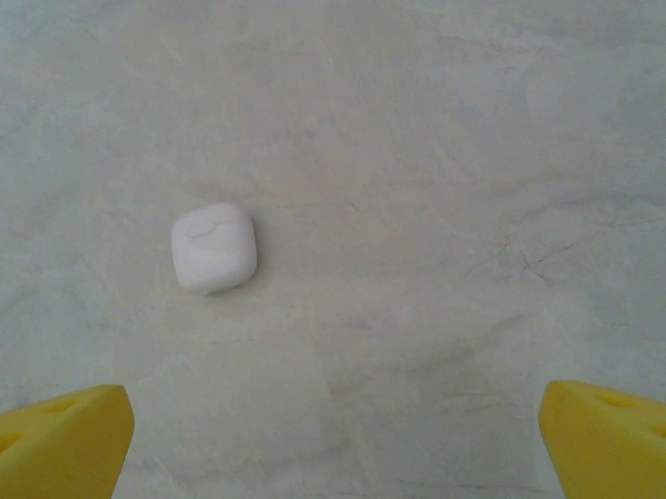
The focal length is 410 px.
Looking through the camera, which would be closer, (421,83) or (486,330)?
(486,330)

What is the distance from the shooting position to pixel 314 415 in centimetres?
19.3

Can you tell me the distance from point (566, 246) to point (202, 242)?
0.17 m

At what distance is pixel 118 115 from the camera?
276 mm

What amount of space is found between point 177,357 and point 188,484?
2.46 inches

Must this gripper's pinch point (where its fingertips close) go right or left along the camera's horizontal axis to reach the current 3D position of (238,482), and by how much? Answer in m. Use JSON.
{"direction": "left", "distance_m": 0.044}

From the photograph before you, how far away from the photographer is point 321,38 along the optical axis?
0.25 meters

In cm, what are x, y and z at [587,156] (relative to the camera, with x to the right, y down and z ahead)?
(12.3, -4.5, 19.2)

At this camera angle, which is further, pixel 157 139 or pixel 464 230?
pixel 157 139

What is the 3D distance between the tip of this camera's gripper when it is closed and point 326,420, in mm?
108

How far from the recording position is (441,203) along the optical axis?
0.668ft

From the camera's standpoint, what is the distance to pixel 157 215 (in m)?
0.25

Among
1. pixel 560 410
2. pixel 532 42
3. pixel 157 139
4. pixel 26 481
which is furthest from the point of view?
pixel 157 139

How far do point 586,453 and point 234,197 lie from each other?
0.20 metres

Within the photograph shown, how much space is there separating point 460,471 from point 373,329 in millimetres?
70

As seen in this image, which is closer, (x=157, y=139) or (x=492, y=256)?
(x=492, y=256)

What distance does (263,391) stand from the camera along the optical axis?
0.20 meters

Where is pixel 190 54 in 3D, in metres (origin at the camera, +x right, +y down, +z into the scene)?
(-0.092, -0.132, 0.274)

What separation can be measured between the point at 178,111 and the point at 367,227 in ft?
0.49

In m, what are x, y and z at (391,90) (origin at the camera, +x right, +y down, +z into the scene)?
(0.036, -0.089, 0.228)

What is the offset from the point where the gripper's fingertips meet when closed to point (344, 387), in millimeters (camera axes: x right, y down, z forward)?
(6, 29, 100)

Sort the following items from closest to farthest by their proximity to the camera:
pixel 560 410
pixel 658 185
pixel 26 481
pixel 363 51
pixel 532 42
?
1. pixel 26 481
2. pixel 560 410
3. pixel 658 185
4. pixel 532 42
5. pixel 363 51

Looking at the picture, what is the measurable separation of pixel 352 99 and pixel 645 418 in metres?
0.20

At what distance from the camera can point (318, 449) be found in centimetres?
18.8

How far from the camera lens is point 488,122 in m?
0.21

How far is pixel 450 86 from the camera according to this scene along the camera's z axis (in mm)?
219

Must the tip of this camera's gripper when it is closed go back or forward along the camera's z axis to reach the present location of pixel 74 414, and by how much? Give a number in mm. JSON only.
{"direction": "back", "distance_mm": 17}
